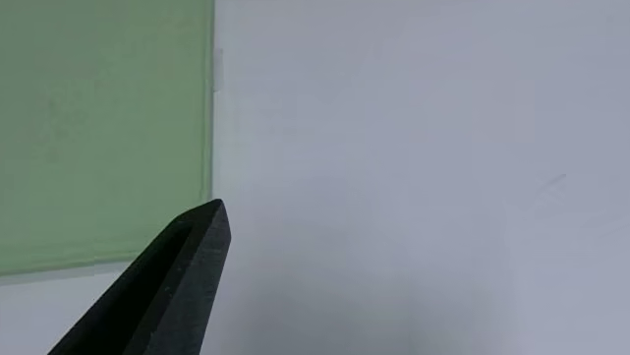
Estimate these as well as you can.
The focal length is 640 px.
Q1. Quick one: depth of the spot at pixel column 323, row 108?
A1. 15.6 inches.

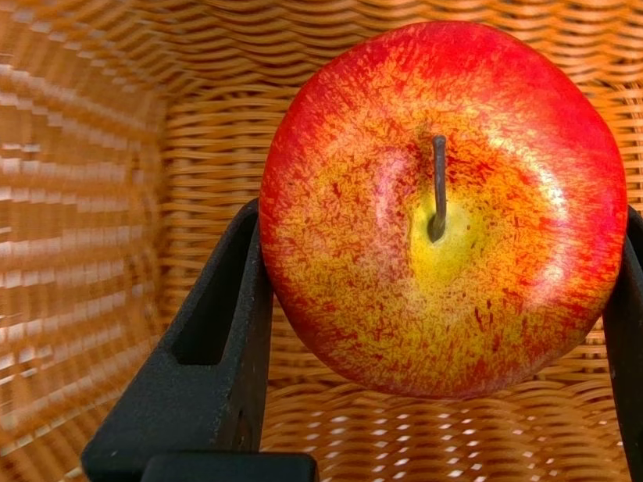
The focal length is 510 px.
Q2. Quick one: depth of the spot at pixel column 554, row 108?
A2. 3.3 inches.

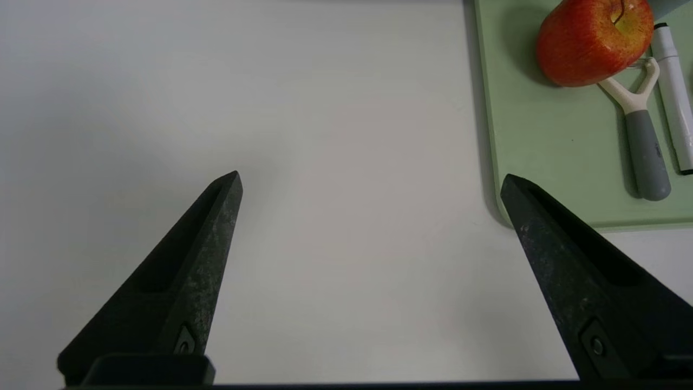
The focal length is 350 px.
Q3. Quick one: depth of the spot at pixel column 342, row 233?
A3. 11.3 inches.

